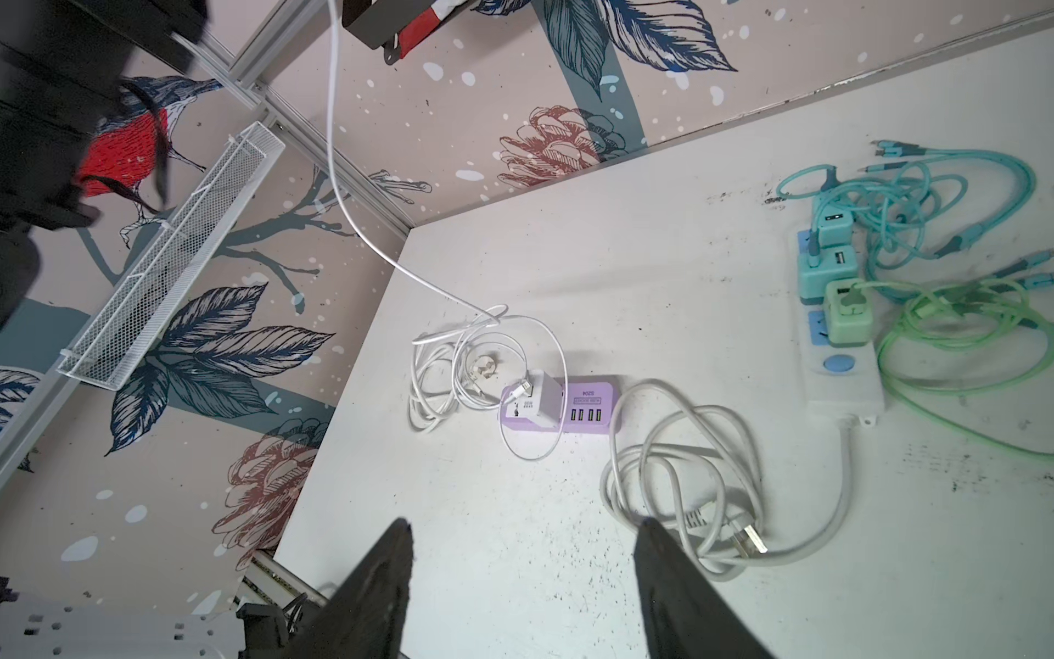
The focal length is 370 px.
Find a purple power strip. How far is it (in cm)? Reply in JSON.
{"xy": [594, 394], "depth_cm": 42.9}
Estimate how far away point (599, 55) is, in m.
0.548
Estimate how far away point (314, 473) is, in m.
0.709
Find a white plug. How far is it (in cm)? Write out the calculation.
Pixel: (539, 401)
Edges: (531, 420), (548, 375)
Apparent span = sqrt((548 - 531)**2 + (420 - 375)**2) = 48 px
Physical span ~ 5.1 cm
Depth = focal length * physical span / apparent span = 370 * 5.1 / 48 = 39.3 cm
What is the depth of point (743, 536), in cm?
31.6
